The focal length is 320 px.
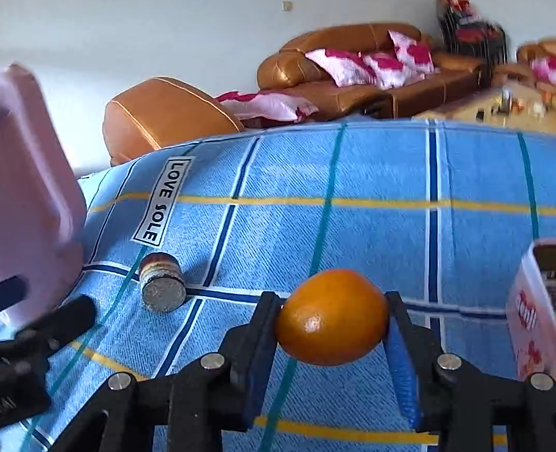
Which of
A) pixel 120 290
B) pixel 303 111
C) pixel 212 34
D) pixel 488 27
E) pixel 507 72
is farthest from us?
pixel 488 27

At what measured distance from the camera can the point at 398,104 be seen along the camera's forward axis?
182.0cm

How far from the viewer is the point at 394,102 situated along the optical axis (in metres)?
1.82

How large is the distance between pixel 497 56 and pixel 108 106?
3711 millimetres

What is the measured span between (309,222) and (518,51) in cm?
377.5

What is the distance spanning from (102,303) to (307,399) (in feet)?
0.61

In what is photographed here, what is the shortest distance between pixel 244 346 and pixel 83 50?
2.19 m

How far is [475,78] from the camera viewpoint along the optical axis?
2.31 meters

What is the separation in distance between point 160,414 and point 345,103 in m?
1.83

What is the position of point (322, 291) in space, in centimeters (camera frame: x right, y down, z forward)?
(1.4, 2.2, 10.2)

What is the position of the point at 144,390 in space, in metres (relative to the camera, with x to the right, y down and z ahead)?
(-0.038, 0.044, 0.073)

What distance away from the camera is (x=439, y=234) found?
0.19 meters

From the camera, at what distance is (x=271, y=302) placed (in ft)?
0.36

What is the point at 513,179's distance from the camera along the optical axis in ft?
0.61

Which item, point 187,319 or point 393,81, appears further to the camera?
point 393,81

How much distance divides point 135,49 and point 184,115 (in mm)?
1261

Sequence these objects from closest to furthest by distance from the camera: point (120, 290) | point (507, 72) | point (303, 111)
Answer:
point (120, 290), point (303, 111), point (507, 72)

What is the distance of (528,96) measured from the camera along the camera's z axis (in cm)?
128.3

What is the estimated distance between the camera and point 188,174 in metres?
0.29

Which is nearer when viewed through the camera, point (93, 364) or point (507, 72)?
point (93, 364)

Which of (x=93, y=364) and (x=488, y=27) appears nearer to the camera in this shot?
(x=93, y=364)

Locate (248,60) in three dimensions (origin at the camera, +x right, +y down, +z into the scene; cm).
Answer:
(-25.8, -124.2, 217.8)

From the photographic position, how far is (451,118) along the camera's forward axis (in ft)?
3.98
